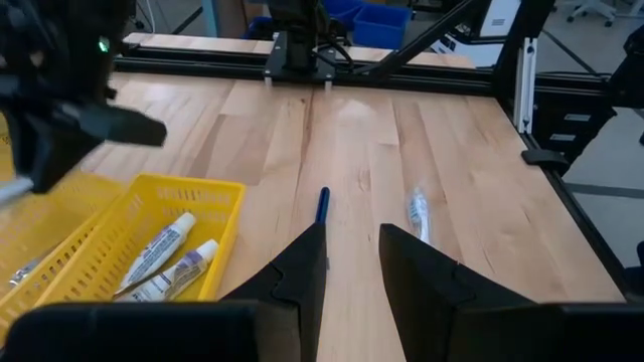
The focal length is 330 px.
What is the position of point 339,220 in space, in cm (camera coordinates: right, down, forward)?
(1.7, 4.1, 36.5)

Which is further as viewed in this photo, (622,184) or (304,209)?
(622,184)

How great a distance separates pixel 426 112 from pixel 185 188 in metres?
0.40

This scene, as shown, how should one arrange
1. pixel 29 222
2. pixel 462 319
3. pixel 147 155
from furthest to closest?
pixel 147 155, pixel 29 222, pixel 462 319

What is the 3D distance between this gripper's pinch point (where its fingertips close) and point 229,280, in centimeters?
23.3

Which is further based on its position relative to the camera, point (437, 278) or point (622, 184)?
point (622, 184)

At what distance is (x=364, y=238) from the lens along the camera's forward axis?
35.0 centimetres

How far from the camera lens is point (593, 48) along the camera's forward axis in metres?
3.07

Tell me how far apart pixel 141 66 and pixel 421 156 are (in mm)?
519

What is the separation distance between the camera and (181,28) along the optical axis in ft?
10.01

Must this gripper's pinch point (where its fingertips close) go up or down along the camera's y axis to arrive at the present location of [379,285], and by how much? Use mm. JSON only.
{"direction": "down", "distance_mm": 78}

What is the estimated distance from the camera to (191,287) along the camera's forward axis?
0.970ft

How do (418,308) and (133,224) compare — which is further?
(133,224)

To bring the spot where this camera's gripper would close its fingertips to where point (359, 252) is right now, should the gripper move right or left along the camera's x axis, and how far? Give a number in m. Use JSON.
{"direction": "right", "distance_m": 0.026}

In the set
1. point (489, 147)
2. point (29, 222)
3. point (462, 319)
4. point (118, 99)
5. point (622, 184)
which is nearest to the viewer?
point (462, 319)

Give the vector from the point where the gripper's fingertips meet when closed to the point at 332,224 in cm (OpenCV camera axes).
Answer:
(-0.1, 2.6, 25.2)

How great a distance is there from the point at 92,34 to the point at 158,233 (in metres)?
0.17

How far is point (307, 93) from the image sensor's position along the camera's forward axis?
1.859ft

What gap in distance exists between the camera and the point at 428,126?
1.679ft

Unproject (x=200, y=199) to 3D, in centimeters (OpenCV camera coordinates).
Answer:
(-12.6, 1.6, 33.0)

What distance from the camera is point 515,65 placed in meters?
0.54

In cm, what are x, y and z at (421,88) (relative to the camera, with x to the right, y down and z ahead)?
(17.5, -17.2, 58.8)

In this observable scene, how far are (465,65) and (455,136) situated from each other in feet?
0.80

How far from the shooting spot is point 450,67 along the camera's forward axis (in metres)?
0.62

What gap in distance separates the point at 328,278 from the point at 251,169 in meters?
0.18

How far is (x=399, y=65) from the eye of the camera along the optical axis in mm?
567

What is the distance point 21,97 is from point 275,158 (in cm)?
25.7
